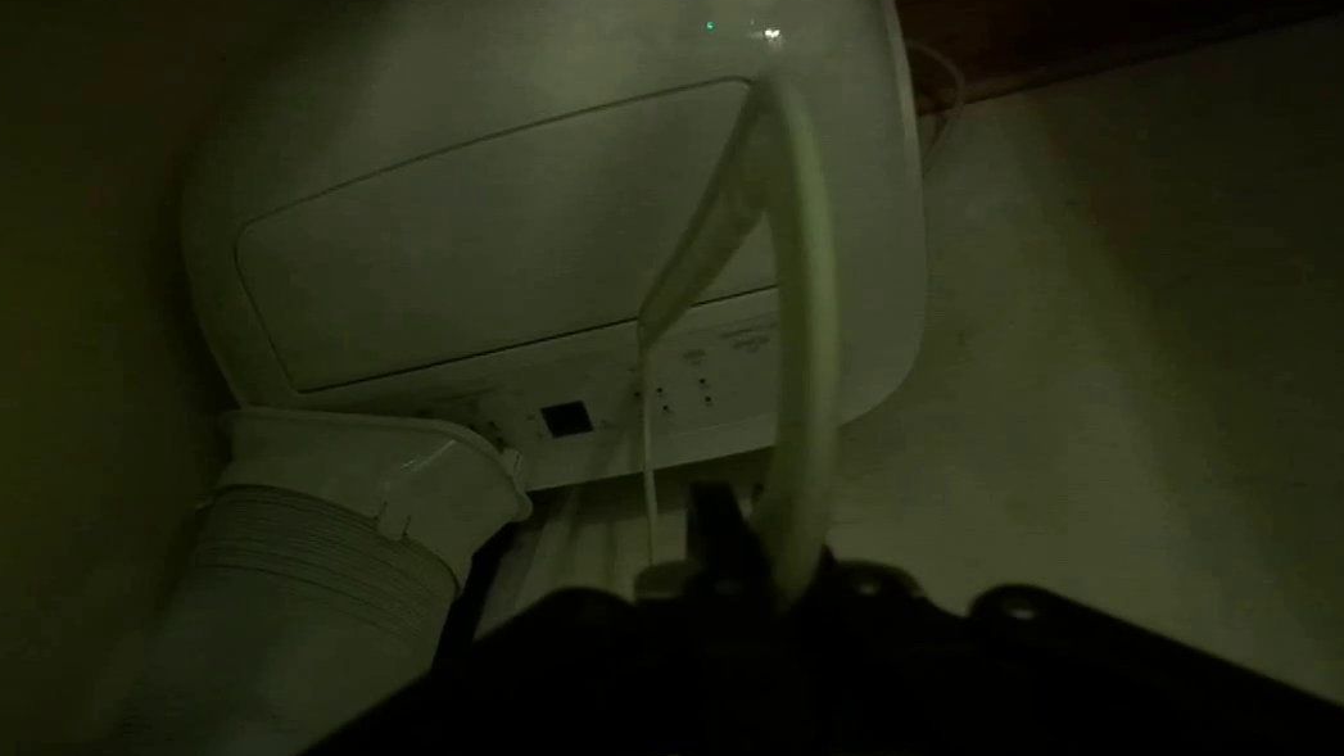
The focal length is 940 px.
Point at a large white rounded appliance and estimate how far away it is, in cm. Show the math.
Location: (452, 173)
Edge pixels: (182, 224), (922, 224)
Span in pixels = 922 − 182 = 740 px
True span ≈ 40.4 cm
Depth = focal length × true span ÷ span in pixels = 940 × 40.4 ÷ 740 = 51.3 cm
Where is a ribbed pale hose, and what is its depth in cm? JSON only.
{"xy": [303, 623], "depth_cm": 48.3}
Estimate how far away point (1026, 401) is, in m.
0.630
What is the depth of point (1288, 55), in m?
0.834
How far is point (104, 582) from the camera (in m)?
0.526
